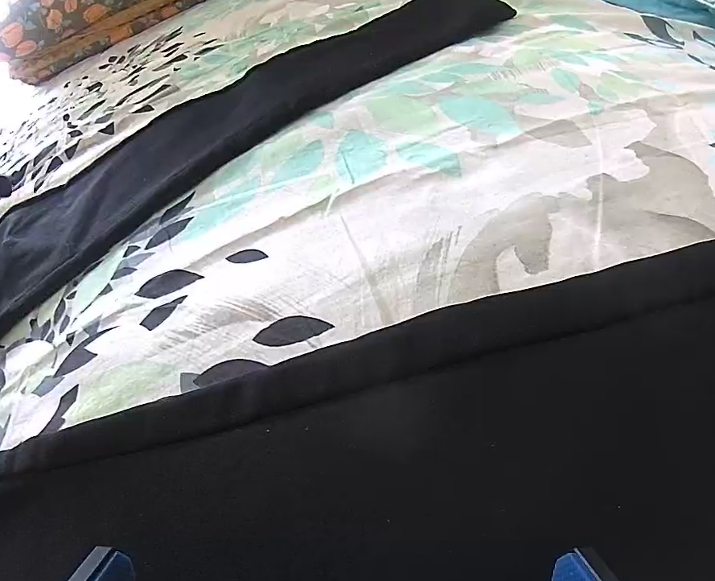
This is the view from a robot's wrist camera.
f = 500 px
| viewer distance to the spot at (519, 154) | 0.24 metres. |
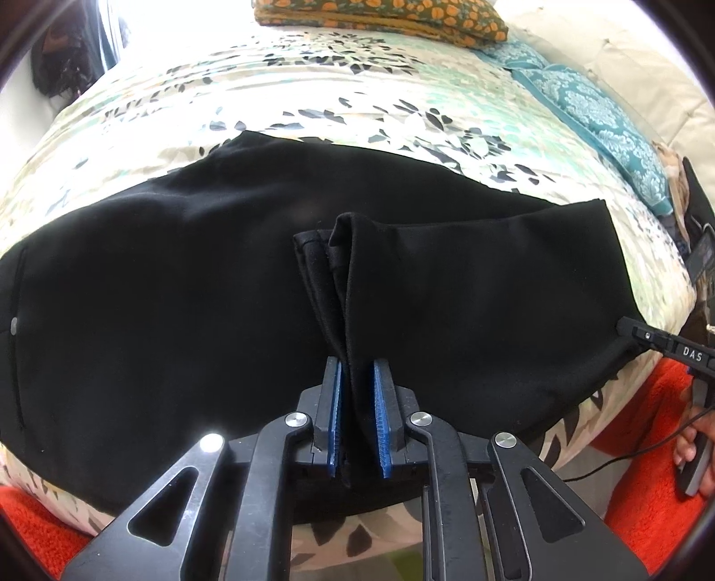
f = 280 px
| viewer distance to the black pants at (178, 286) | 0.13 metres. |
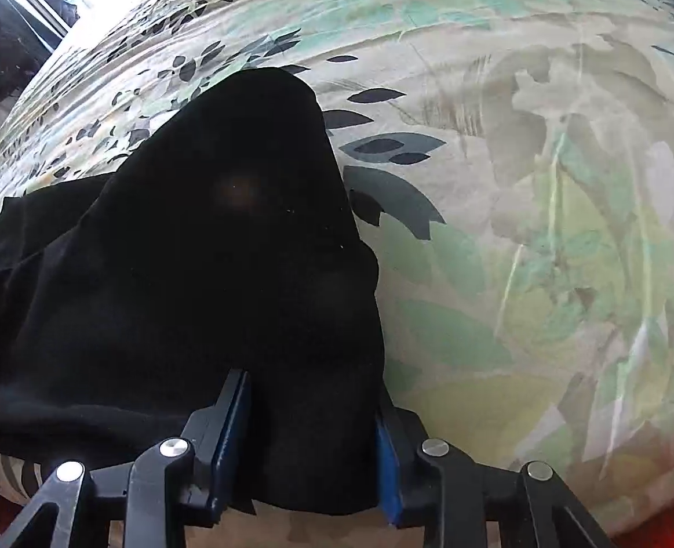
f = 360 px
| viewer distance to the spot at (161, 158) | 0.14 metres. |
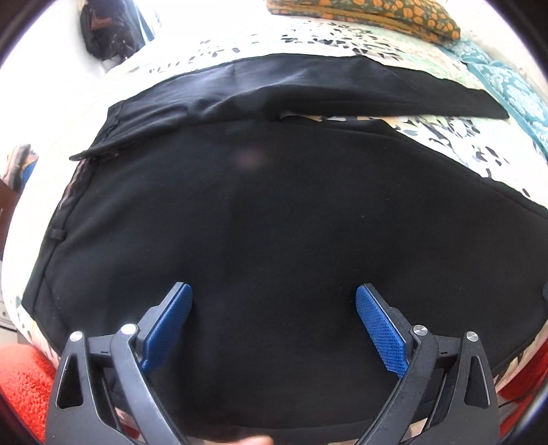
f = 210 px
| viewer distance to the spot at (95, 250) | 0.11 metres. |
